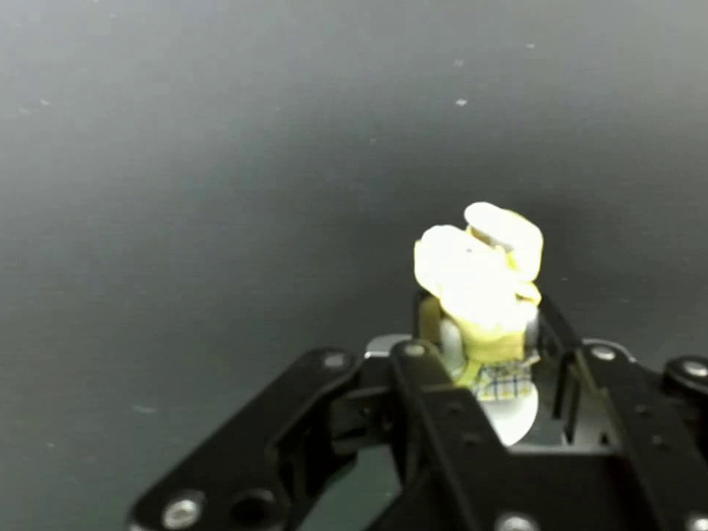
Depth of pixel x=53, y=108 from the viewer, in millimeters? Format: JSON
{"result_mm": 202}
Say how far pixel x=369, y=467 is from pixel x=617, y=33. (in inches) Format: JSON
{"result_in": 8.7}
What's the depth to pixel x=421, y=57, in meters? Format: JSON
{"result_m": 0.187}
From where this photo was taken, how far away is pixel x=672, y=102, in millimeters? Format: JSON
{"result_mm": 189}
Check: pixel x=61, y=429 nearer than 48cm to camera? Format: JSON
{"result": true}
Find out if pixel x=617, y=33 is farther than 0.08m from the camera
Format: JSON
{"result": true}
